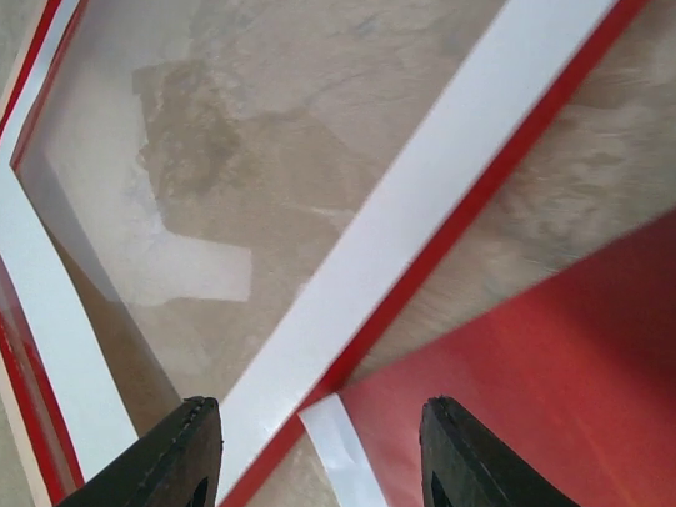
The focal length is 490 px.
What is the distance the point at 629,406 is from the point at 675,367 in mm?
14

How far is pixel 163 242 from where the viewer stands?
245 millimetres

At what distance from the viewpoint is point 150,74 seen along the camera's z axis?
26.9 centimetres

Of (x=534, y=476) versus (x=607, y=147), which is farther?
(x=607, y=147)

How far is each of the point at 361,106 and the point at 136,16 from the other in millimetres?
184

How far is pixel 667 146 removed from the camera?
127mm

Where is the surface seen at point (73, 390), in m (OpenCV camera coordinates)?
(-0.145, 0.075, 0.261)

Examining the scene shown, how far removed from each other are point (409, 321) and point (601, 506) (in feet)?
0.233

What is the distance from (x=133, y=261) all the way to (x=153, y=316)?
0.035 meters

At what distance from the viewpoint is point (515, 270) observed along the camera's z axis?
0.477 ft

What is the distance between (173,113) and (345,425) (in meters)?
0.181

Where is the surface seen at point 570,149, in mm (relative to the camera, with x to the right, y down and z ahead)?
(66, -29, 140)

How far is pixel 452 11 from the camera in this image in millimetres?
166

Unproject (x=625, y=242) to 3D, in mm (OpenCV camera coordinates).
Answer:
(73, -3, 126)

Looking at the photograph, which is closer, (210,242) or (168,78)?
(210,242)

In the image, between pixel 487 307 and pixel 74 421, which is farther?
pixel 74 421

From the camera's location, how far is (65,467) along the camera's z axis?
10.48 inches

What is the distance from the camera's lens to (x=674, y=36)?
12.9cm

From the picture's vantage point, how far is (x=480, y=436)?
76 millimetres

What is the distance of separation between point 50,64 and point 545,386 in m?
0.369

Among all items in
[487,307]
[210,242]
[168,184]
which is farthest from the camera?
[168,184]

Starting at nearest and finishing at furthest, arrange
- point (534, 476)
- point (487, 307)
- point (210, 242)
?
point (534, 476), point (487, 307), point (210, 242)

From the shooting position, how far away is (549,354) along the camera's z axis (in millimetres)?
133
